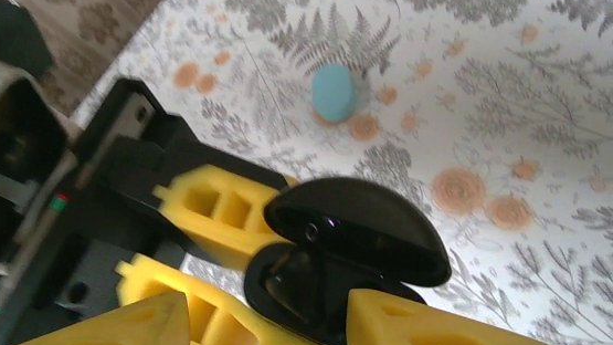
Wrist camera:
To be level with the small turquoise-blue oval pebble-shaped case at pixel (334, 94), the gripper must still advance 0.34 m.
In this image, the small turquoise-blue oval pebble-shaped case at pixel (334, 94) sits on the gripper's right.
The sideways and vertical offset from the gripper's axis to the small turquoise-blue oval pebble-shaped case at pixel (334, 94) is 0.07 m right and 0.06 m down.
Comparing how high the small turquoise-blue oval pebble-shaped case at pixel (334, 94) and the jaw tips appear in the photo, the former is higher.
